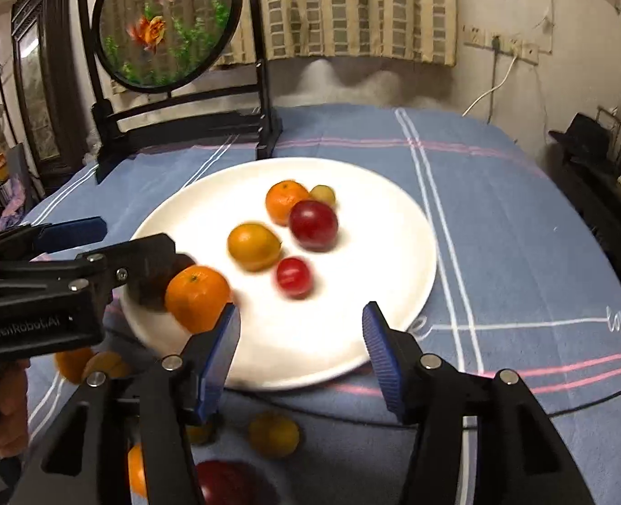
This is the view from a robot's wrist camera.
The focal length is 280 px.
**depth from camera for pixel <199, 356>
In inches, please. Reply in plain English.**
From the viewpoint of this photo, pixel <199, 356> is 3.2 inches away.

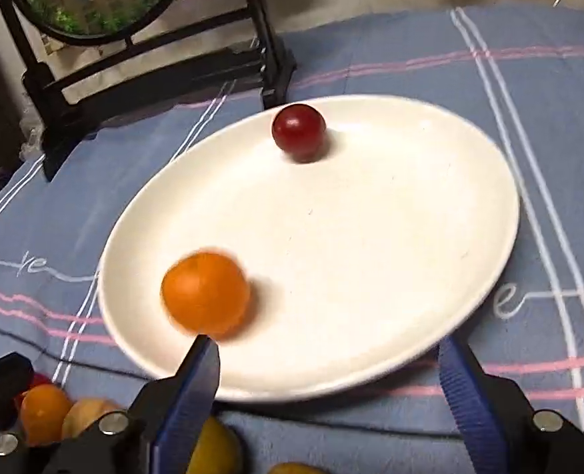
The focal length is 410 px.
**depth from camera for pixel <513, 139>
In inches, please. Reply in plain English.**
From the viewpoint of this photo, pixel <513, 139> is 10.0 inches away.

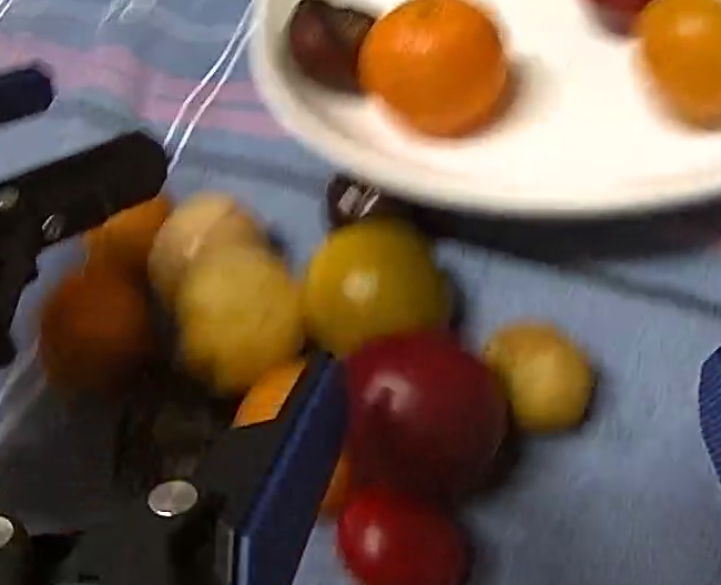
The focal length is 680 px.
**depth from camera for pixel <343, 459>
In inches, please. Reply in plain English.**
From the viewpoint of this photo, pixel <343, 459> is 6.3 inches away.

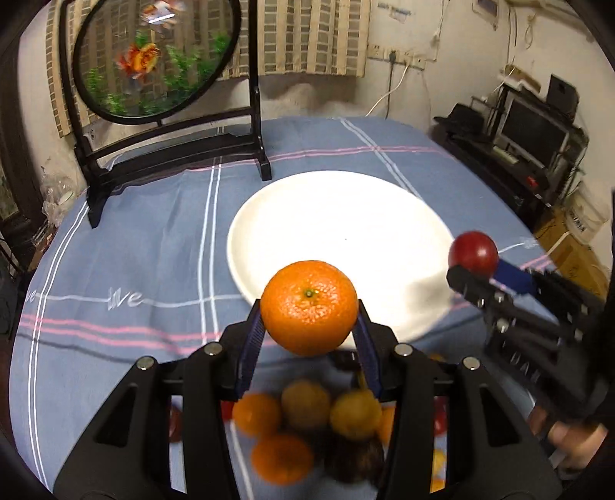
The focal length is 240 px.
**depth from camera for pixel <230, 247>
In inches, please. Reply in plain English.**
From the viewpoint of this photo, pixel <230, 247> is 8.8 inches away.

